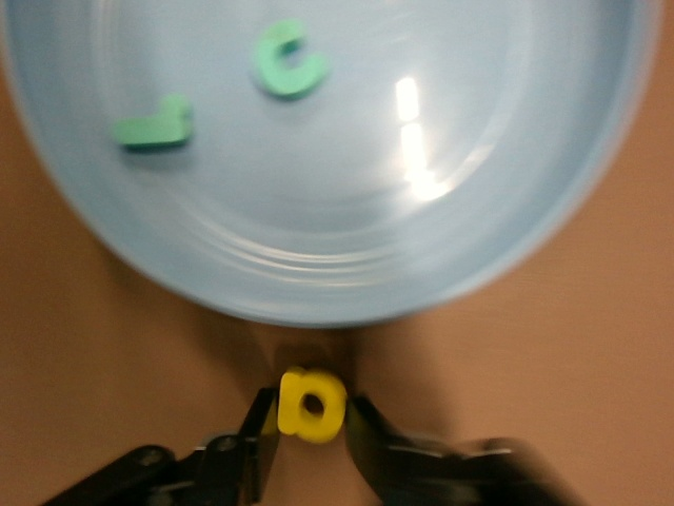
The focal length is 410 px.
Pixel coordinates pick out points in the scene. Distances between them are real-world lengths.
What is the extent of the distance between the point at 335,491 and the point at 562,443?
9.0 cm

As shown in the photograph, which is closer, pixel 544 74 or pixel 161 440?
pixel 544 74

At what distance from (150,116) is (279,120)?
0.151 ft

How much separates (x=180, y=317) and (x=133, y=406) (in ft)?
0.134

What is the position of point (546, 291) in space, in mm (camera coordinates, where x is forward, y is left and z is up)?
(151, -77, -13)

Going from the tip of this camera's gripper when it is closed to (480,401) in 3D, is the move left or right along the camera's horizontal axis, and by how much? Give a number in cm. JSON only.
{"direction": "right", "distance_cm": 6.4}

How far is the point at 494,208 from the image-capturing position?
0.139 m

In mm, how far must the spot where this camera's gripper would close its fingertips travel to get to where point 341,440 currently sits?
15

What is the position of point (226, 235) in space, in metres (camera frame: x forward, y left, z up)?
(0.146, 0.041, 0.008)

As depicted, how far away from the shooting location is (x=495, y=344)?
154 mm

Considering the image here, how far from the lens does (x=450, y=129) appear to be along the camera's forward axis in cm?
14.4

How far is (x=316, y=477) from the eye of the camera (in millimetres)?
160

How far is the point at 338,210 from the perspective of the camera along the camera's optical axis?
0.147 metres

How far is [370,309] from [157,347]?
0.087 m

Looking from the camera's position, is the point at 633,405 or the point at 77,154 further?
the point at 633,405

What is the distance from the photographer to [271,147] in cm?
14.6

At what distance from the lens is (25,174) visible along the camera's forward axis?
15.4cm

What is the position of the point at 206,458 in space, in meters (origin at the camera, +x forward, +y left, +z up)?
(0.112, 0.037, -0.055)

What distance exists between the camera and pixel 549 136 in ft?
0.449

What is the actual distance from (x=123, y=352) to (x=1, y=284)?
5.5 cm

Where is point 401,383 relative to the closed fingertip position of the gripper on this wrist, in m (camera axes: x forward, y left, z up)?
(-0.008, -0.034, 0.014)

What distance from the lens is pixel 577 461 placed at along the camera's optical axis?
0.155 meters

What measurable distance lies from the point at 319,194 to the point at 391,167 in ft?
0.090

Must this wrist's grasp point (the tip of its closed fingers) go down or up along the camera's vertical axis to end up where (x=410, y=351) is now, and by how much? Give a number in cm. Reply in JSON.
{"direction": "up", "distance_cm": 2.7}
